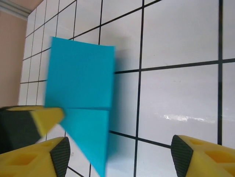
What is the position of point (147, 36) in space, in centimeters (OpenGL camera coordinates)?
(4.5, 8.0, -21.4)

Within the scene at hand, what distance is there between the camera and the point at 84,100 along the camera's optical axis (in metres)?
0.204

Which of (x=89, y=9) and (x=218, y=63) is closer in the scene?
(x=218, y=63)

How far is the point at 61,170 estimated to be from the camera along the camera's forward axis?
8.2cm

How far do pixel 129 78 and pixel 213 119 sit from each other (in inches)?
4.90

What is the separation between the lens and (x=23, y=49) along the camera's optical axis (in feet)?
2.158

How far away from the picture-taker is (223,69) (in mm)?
149

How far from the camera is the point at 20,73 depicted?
647 millimetres

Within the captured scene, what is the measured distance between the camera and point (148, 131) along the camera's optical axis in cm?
20.0

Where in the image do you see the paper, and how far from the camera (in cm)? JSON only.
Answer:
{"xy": [80, 81], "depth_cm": 20.6}

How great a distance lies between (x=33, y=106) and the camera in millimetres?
210

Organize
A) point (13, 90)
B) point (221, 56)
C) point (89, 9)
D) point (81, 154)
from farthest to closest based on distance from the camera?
point (13, 90), point (89, 9), point (81, 154), point (221, 56)

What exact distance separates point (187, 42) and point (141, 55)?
2.57 inches

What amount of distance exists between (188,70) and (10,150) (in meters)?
0.228

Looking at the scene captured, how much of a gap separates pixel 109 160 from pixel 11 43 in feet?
2.222

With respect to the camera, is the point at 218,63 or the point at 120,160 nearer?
the point at 218,63

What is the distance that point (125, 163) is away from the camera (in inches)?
8.65

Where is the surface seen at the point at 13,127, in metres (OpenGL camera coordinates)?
(-0.118, -0.042, -0.163)
